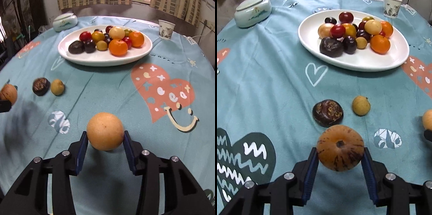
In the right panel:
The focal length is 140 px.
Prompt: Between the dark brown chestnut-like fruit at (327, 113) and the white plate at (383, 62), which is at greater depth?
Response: the white plate

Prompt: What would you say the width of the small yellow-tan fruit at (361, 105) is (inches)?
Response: ~1.1in

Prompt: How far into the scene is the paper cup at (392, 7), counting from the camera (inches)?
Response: ~13.3in

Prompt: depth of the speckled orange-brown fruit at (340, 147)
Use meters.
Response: ~0.105m

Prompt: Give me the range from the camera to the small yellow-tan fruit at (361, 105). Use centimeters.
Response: ~19.3cm

